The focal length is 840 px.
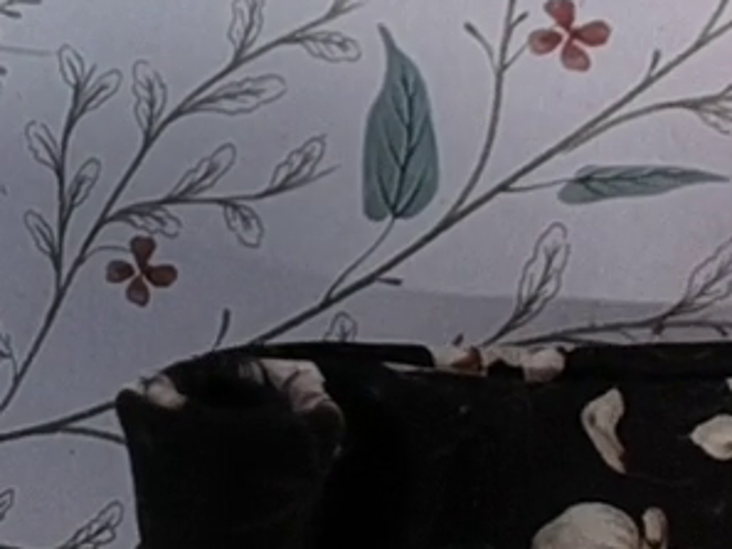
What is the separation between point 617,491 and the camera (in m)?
0.11

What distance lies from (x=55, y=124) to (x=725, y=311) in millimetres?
127

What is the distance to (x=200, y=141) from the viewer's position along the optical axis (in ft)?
0.49

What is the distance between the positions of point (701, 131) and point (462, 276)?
0.162 ft

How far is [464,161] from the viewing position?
0.469 ft

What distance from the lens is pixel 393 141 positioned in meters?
0.14

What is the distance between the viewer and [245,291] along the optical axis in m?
0.14

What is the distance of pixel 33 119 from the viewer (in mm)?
152

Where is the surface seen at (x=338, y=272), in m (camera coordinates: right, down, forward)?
(-0.005, 0.000, 0.142)

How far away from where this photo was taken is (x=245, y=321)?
0.14 meters

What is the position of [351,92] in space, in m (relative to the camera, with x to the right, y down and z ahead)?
(-0.002, -0.032, 0.147)

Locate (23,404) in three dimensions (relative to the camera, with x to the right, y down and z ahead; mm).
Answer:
(-62, 25, 144)

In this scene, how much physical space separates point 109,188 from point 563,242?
0.08m

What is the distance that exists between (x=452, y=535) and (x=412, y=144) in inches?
2.62

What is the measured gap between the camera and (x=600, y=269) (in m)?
0.14

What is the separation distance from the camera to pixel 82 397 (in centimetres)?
14.3

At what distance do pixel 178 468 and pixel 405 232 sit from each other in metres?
0.08

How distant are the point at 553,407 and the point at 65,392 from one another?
0.278 ft
